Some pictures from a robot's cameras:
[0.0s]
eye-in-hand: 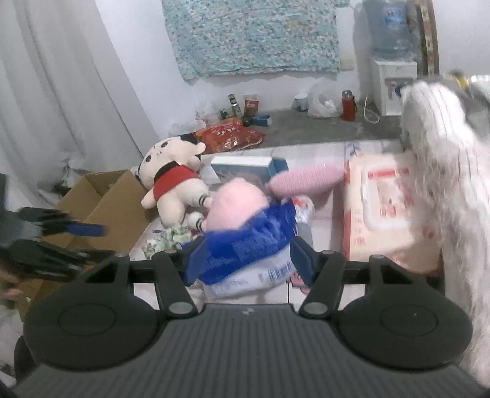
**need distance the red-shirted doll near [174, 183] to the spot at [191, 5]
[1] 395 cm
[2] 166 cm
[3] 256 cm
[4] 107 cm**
2

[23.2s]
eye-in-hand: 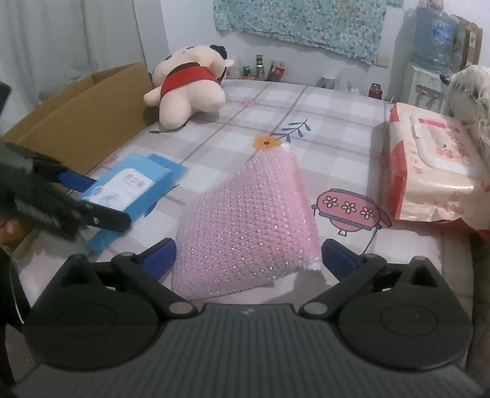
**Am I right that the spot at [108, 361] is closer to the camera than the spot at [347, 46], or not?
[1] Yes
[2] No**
1

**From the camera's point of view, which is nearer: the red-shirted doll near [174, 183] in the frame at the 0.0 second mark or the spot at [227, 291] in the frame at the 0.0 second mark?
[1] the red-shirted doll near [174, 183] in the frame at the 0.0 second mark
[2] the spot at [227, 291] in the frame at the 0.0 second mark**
2

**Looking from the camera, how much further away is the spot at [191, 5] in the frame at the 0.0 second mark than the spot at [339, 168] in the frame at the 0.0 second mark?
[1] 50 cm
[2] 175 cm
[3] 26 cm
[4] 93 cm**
4

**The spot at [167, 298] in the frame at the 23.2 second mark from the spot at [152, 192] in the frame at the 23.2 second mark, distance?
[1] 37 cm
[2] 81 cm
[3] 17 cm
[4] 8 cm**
3

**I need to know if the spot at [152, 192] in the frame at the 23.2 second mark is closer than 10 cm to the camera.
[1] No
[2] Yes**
1

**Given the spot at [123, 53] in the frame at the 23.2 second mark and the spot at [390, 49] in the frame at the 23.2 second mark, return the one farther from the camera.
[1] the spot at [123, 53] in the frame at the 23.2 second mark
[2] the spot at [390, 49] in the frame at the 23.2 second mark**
1

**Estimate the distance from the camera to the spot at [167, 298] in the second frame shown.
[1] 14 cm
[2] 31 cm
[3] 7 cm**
3

